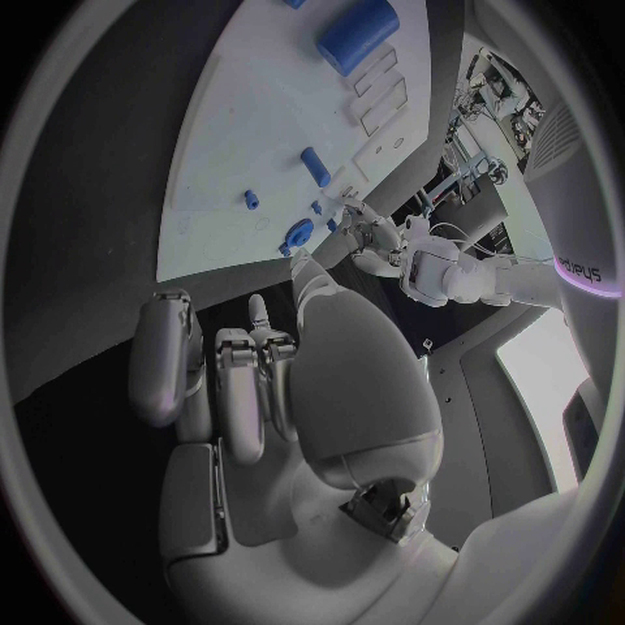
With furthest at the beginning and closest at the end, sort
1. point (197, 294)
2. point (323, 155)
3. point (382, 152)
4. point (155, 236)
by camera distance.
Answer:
point (197, 294), point (382, 152), point (323, 155), point (155, 236)

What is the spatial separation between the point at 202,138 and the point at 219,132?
13 millimetres

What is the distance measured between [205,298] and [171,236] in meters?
0.183

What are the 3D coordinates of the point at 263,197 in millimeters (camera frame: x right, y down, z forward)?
(-52, -107, 183)

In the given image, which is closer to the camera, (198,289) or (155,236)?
(155,236)

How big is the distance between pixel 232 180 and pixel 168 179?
59 mm

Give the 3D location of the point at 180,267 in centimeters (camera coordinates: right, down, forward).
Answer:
(-17.2, -4.8, 19.5)

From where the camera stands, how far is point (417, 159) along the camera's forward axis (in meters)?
0.336

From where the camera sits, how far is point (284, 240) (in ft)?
1.076

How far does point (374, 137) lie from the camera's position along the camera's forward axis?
0.198m

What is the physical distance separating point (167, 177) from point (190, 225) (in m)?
0.056

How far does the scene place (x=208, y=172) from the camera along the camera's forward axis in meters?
0.112

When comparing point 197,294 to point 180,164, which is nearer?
point 180,164

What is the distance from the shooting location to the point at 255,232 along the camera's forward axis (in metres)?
0.250

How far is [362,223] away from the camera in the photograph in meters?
0.334

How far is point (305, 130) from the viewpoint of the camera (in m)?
0.135

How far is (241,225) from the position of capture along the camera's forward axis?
217 mm

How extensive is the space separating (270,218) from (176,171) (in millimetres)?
155

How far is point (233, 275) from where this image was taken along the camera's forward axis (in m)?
0.323

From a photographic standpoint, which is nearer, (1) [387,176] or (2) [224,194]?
(2) [224,194]

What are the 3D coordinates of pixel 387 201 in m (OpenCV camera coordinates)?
(0.256, -0.287, 0.488)

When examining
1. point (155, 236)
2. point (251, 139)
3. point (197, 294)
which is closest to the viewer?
point (251, 139)

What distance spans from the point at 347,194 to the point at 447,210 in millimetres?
1572
